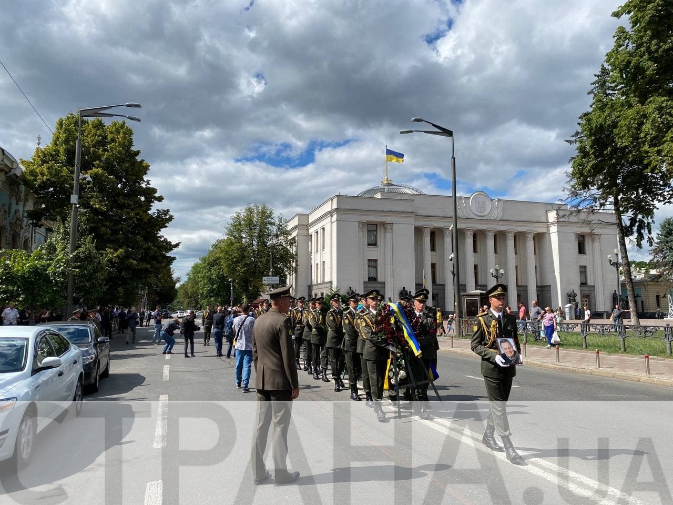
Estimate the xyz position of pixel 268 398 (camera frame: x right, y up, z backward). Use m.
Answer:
(-0.66, -1.41, -4.95)

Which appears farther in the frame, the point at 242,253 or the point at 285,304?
the point at 242,253

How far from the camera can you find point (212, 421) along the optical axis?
7.63 metres

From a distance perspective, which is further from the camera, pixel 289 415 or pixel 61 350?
pixel 61 350

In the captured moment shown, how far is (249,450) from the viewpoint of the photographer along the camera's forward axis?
604 cm

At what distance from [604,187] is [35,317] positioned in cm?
2420

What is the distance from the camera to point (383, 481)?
4.90m

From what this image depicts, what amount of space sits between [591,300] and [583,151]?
4905 centimetres

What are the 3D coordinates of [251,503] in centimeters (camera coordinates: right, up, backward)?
(-72, -214, -438)

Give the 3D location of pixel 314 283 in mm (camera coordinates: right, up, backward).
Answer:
(-2772, -3816, -63656)

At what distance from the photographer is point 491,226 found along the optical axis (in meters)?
62.2

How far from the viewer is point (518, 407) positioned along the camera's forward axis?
28.2 ft

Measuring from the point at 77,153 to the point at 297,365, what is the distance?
12823 millimetres

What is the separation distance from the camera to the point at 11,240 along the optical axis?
2800 cm

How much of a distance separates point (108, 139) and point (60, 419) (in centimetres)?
2747

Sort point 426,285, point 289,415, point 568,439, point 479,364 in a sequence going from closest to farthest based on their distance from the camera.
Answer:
point 289,415 → point 568,439 → point 479,364 → point 426,285

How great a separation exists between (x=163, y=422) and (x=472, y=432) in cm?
440

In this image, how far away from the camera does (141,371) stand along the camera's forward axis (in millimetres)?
13844

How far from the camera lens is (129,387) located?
11.0 metres

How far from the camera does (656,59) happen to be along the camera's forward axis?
687 inches

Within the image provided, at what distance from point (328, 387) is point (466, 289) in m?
51.5

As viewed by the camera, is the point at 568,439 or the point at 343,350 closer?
the point at 568,439

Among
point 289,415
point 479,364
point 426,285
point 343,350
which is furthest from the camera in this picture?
point 426,285
